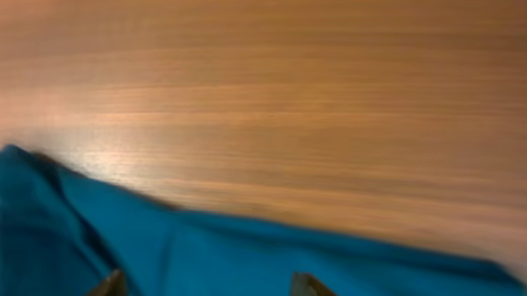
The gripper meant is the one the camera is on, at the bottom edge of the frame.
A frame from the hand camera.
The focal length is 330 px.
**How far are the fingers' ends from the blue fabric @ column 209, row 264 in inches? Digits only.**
7.1

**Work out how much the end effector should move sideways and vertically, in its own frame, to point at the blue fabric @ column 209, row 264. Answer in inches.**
0.3 to the left; 4.5 down

